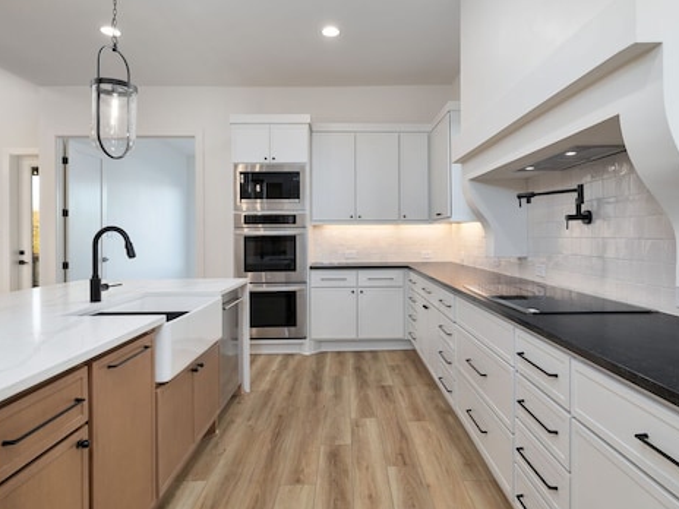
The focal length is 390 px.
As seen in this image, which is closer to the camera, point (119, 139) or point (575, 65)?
point (575, 65)

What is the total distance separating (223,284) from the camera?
2755mm

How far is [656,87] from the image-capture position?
0.95 m

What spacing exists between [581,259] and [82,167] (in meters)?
5.25

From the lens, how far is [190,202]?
26.8ft

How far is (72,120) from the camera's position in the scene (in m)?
4.56

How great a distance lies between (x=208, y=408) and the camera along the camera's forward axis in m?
2.30

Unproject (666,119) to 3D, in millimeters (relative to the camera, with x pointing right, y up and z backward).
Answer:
(854, 353, -946)

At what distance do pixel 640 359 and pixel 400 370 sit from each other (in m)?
2.70

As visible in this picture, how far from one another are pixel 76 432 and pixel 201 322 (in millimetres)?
886

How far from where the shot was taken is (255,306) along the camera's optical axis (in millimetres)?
4095

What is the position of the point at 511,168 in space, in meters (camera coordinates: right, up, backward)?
(0.97, 0.48, -2.09)

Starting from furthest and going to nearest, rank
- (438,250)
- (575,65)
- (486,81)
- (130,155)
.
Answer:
1. (130,155)
2. (438,250)
3. (486,81)
4. (575,65)

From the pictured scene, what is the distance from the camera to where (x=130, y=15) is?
303cm

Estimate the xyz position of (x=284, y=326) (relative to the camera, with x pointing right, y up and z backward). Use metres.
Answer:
(-0.56, -0.75, -4.09)

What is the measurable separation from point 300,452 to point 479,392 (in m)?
1.06

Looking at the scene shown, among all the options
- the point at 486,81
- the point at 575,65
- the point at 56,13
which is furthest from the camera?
the point at 56,13

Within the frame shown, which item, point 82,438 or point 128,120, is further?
point 128,120

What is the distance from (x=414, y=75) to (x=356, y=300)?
2.51 metres

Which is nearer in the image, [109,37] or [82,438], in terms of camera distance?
[82,438]

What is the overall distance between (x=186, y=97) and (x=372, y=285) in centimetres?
307

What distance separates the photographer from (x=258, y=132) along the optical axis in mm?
4031

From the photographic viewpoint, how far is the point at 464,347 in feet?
7.36
